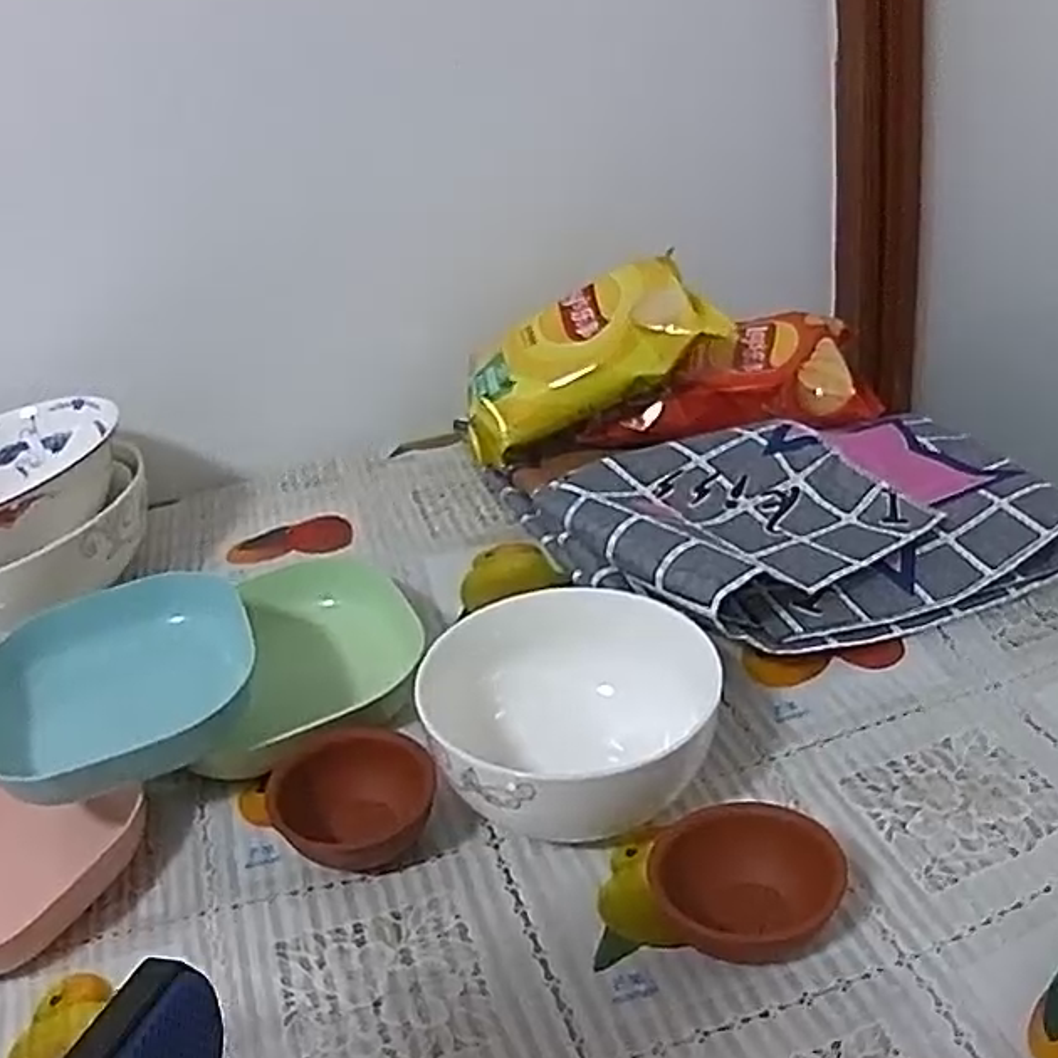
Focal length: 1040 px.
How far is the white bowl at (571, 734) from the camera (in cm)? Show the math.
Real span ≈ 12.4 cm
Opposite edges: (415, 683), (711, 742)
Span in the image = √((711 - 415)² + (742 - 683)²) = 302 px
Distance = focal length × real span / span in the image = 1040 × 12.4 / 302 = 42.7 cm
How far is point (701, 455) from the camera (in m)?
0.593
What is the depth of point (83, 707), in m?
0.443
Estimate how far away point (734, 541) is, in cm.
54.0
